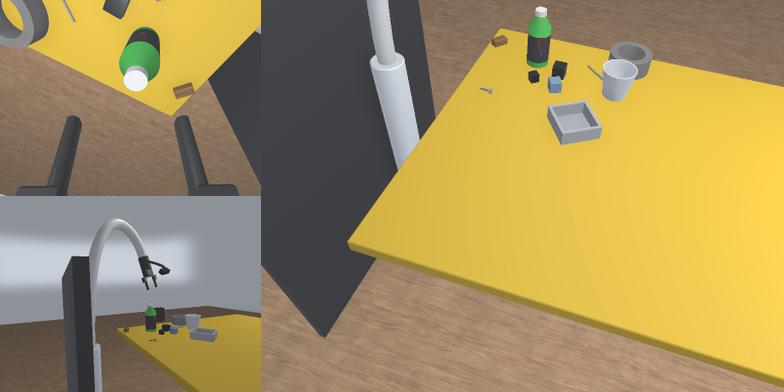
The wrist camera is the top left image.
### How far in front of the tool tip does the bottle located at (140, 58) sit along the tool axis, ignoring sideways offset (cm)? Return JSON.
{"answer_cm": 11.0}

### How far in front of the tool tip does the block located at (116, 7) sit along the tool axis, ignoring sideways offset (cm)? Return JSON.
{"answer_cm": 21.5}

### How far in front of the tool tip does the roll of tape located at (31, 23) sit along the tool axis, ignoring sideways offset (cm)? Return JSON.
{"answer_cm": 21.8}

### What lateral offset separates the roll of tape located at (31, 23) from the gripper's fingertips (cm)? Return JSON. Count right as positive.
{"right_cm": -17.0}

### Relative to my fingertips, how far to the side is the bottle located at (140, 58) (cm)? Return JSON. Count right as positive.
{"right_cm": 1.6}

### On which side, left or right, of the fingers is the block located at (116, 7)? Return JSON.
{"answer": "left"}

